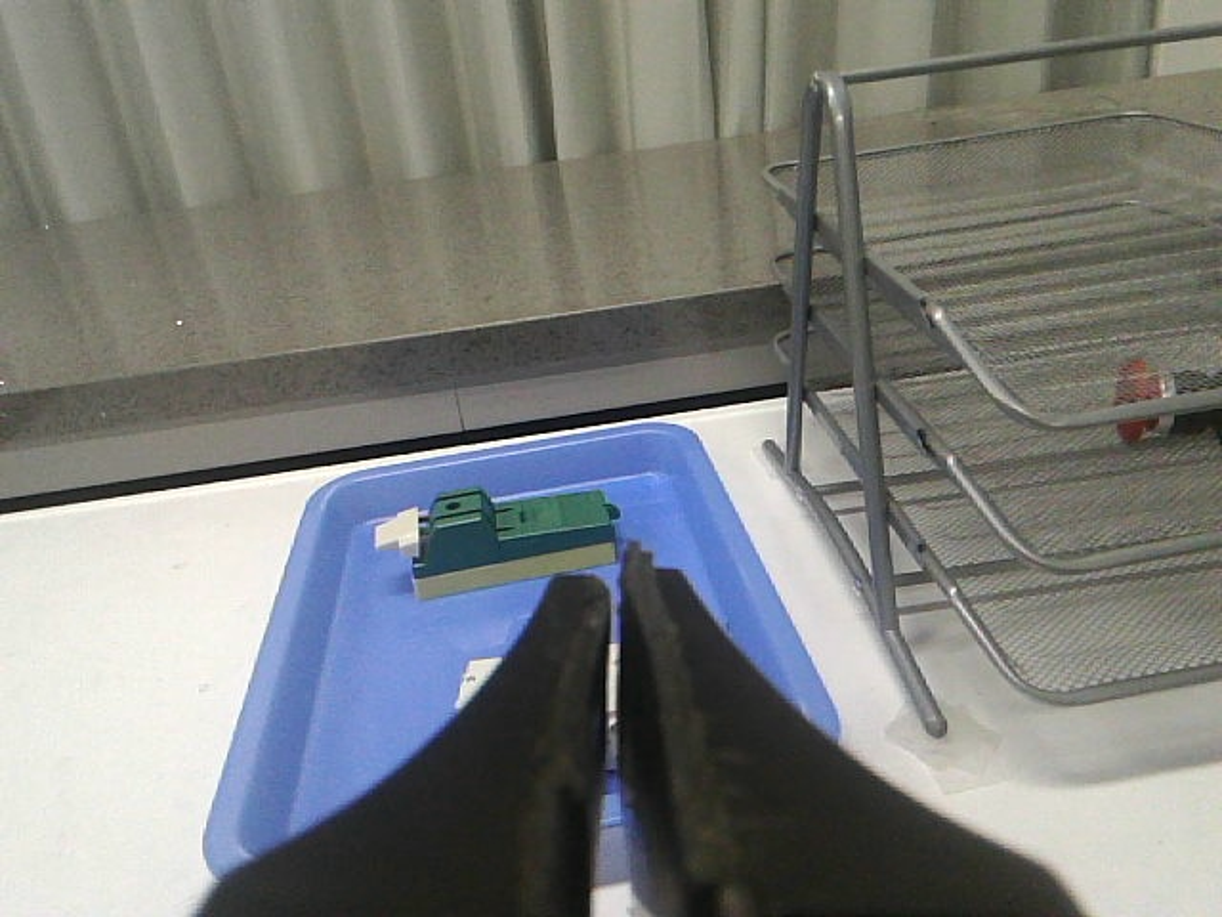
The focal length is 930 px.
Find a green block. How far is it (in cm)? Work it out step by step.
Location: (514, 539)
Edge pixels: (508, 500), (522, 579)
Apparent size = √((522 − 508)² + (579 − 500)²) = 80 px
Real size ≈ 5.1 cm
Distance = focal length × real size / apparent size = 930 × 5.1 / 80 = 59.3 cm
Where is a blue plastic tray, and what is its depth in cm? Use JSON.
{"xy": [342, 707], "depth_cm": 47.4}
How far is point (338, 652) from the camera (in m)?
0.513
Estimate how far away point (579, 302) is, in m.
0.717
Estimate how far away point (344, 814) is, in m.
0.068
